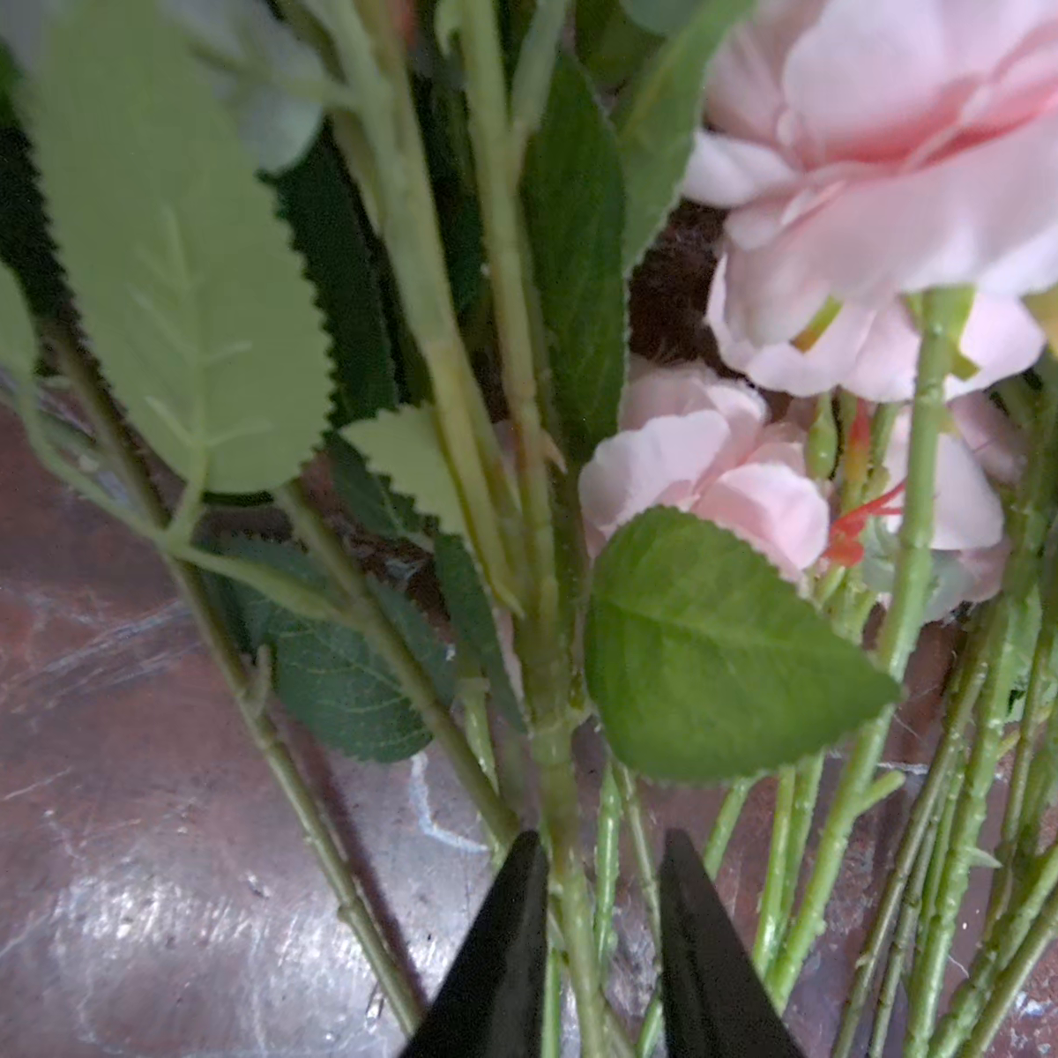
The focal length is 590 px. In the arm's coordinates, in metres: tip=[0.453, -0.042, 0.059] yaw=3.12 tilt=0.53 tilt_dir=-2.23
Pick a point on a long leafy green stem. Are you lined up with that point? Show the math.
Long leafy green stem: at (396, 986)
Spot straight below the gripper: (584, 848)
Offset right in the picture ≈ -0.030 m
Offset up in the picture ≈ -0.047 m
Picture right, in the arm's axes = (cos(yaw), sin(yaw)) = (cos(3.12), sin(3.12)) = (-1.000, 0.022)
Picture up, in the arm's axes = (-sin(yaw), cos(yaw)) = (-0.022, -1.000)
Move = offset right · picture right + offset up · picture up = -0.030 · (-1.000, 0.022) + (-0.047) · (-0.022, -1.000) = (0.031, 0.046) m
Goal = tip + move = (0.453, -0.042) + (0.031, 0.046) = (0.484, 0.004) m
Length of the move = √(0.031² + 0.046²) = 0.055 m
Lined up (within 0.02 m)? 0.055 ≥ 0.02, so no
